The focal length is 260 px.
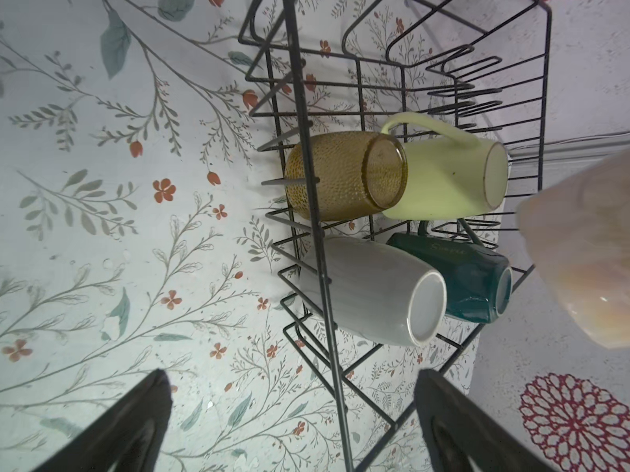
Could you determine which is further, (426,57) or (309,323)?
(426,57)

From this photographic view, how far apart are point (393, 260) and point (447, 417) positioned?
127 millimetres

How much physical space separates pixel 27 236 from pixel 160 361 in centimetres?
11.8

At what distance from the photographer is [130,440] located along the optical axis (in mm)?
68

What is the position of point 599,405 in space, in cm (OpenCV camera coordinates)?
(53.6, 30.0, 54.5)

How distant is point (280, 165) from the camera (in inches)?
9.98

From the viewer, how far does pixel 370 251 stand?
0.216 meters

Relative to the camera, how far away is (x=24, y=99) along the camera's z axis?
0.139 meters

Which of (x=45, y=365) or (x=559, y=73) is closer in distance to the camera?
(x=45, y=365)

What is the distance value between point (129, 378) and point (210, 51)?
242 mm

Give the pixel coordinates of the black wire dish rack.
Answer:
(319, 252)

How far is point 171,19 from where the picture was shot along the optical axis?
0.602 feet

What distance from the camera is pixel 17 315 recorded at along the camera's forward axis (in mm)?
145

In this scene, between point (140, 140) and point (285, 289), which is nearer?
point (140, 140)

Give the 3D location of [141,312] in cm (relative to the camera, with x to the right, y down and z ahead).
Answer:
(-12.9, 5.4, 18.8)

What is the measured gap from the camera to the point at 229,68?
214 mm

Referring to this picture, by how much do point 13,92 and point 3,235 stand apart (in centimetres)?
7.7

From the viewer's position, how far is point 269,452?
277 millimetres
